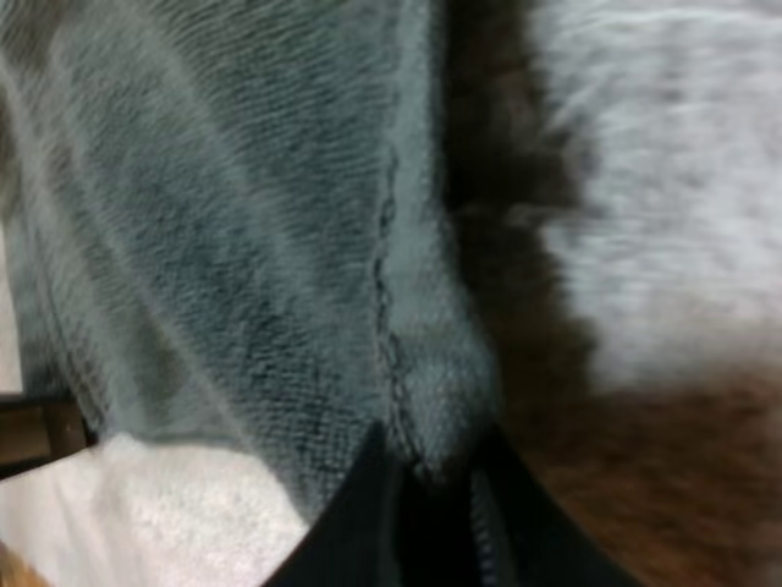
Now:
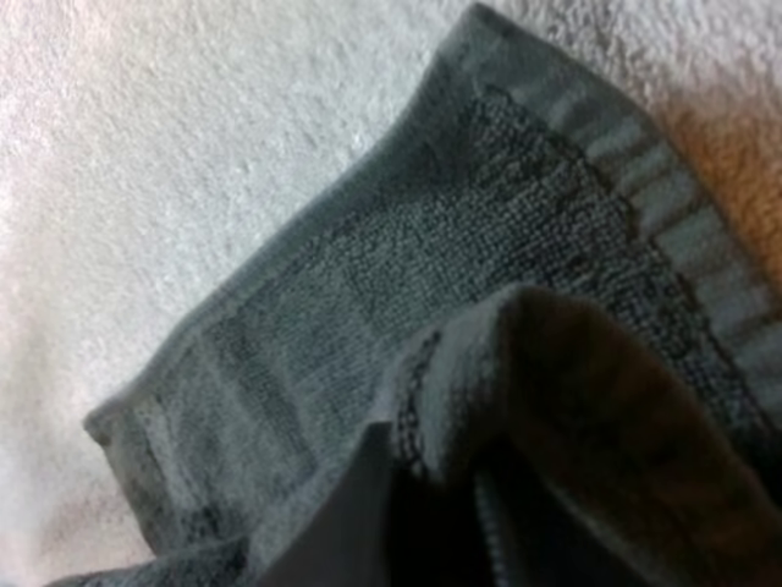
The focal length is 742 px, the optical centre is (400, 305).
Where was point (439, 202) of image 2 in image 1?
out of view
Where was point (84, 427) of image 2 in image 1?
out of view
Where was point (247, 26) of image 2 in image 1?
out of view
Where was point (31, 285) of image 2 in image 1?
out of view
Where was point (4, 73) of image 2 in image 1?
out of view
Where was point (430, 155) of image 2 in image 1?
out of view
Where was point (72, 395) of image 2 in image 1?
out of view
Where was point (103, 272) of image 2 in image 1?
out of view
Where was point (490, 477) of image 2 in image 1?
on the gripper
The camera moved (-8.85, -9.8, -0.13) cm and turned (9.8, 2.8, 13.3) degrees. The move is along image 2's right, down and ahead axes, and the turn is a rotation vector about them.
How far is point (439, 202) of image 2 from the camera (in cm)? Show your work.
In image 1: out of view, so can't triangulate
Depth by eye ≈ 12.8 cm
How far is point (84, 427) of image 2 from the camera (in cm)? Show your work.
In image 1: out of view, so can't triangulate
Depth by eye ≈ 32.1 cm
